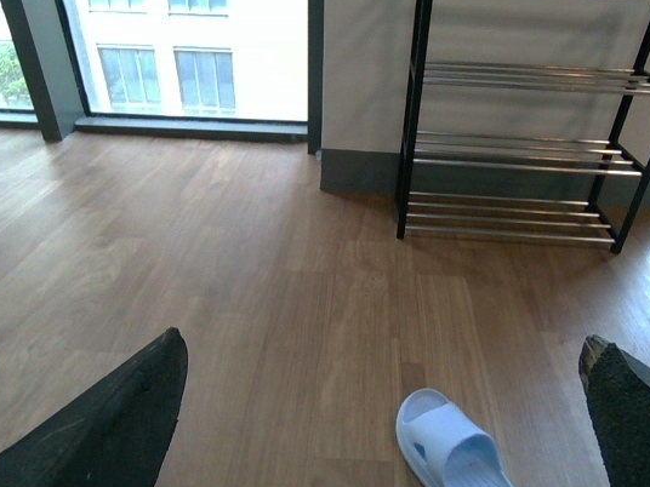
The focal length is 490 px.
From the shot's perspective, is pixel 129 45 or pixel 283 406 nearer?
pixel 283 406

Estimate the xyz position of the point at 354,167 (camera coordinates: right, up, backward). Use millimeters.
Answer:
(80, 202, -1295)

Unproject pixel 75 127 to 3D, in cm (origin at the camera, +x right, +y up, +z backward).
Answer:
(-88.2, 41.0, -172.0)

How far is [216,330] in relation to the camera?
2.764 feet

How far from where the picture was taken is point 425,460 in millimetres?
592

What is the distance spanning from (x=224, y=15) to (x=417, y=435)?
1577 mm

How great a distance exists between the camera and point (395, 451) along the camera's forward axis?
644 mm

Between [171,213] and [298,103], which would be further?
[298,103]

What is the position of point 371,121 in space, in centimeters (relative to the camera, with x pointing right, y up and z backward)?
(11.9, 31.2, -123.6)

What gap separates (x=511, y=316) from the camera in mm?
869

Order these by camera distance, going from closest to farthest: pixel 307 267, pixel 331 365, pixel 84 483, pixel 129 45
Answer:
pixel 84 483 < pixel 331 365 < pixel 307 267 < pixel 129 45

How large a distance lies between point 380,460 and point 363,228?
59.7cm

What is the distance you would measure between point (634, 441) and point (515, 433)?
663 mm

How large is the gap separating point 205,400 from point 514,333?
525 mm

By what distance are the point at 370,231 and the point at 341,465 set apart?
1.944ft

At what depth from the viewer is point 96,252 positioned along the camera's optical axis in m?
1.059

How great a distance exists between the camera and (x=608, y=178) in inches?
49.10

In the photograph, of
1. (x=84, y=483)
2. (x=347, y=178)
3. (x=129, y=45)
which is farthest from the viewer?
(x=129, y=45)

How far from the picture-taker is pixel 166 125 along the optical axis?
169.4 cm

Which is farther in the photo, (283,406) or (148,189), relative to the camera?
(148,189)

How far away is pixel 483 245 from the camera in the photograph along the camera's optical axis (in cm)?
106.9

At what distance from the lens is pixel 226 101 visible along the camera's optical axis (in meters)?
1.849

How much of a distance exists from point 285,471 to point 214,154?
1.122 meters
